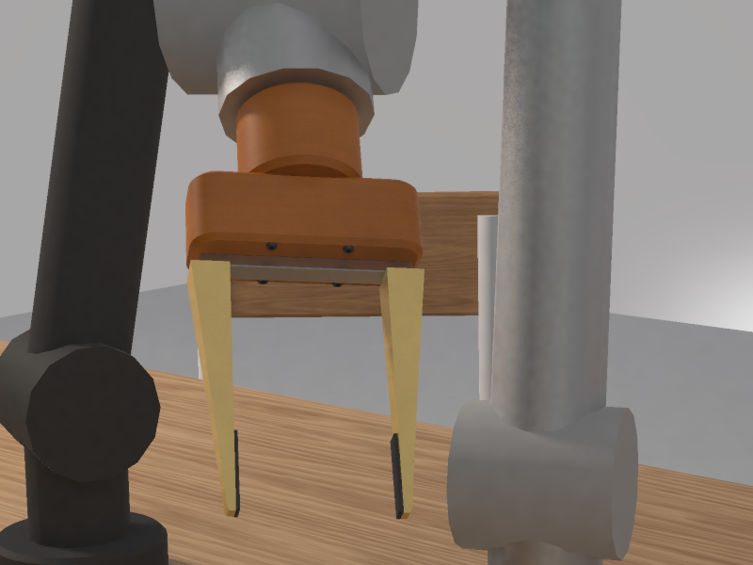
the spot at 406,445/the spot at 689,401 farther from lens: The spot at 689,401.
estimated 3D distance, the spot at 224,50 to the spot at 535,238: 34 centimetres.
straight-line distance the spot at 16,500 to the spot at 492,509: 62 centimetres.
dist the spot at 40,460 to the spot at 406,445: 63 centimetres.
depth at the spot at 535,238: 116 centimetres.
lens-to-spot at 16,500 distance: 164 centimetres.
